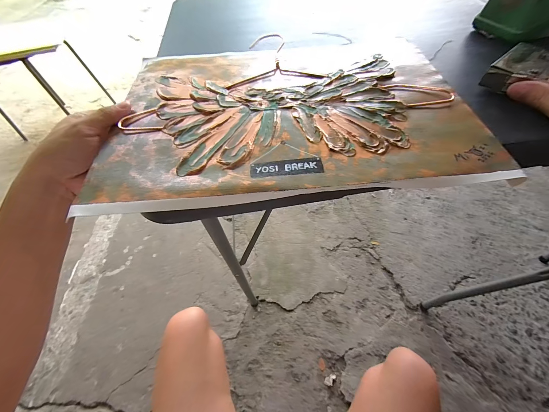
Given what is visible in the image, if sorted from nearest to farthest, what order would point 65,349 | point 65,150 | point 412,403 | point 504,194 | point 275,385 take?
point 65,150 < point 412,403 < point 275,385 < point 65,349 < point 504,194

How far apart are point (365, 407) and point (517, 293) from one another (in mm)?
793

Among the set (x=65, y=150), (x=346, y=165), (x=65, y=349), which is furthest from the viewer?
(x=65, y=349)

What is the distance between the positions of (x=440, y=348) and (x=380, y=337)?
18.4 centimetres

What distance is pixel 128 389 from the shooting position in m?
0.727

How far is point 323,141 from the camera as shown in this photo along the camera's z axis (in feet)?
0.767

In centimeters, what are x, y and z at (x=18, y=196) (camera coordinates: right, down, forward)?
(-25.5, -0.9, 23.3)

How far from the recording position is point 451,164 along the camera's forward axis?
0.683ft

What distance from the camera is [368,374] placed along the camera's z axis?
0.475 meters

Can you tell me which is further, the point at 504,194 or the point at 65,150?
the point at 504,194

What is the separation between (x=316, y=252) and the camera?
943 millimetres

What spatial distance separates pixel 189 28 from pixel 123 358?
3.139ft

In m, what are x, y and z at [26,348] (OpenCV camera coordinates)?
(-0.273, 0.157, 0.257)

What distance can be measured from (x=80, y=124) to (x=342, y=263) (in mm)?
884

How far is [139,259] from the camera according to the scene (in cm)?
96.7

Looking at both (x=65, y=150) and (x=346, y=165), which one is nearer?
(x=346, y=165)

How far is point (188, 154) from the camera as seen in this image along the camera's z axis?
0.236 metres

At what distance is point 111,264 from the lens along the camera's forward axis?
0.956 meters

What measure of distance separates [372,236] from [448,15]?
0.737 metres

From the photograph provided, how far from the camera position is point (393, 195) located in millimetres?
1110

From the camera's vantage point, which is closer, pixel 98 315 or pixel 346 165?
pixel 346 165

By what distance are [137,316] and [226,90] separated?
874mm

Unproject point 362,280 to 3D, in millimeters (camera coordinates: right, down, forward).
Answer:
(331, 279, 882)
